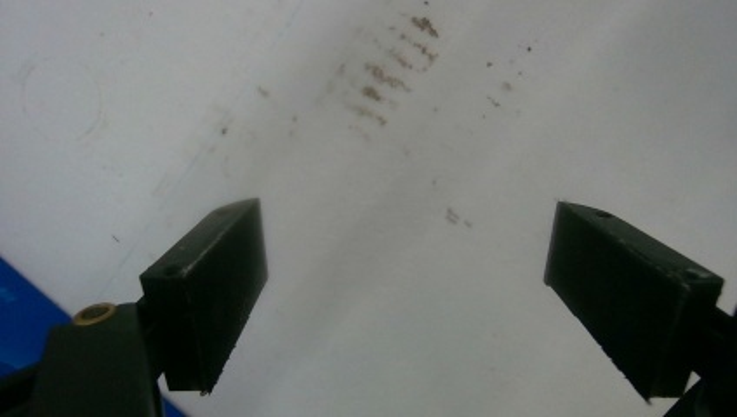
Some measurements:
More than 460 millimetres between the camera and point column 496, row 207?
Nope.
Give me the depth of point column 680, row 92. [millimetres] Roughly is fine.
As far as I can tell, point column 680, row 92 is 195 millimetres from the camera.
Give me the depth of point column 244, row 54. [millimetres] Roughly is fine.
The depth of point column 244, row 54 is 211 millimetres.
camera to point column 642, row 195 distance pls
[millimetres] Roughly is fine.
Point column 642, row 195 appears at a camera distance of 201 millimetres.
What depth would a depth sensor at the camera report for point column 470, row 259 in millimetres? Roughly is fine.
The distance between the lens and point column 470, row 259 is 211 millimetres.
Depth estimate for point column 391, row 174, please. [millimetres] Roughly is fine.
Along the camera's viewing axis, point column 391, row 174 is 210 millimetres out.
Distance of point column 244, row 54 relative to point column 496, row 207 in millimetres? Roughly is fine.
Point column 496, row 207 and point column 244, row 54 sit about 165 millimetres from each other.
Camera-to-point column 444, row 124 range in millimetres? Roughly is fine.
Point column 444, row 124 has a depth from the camera of 206 millimetres.
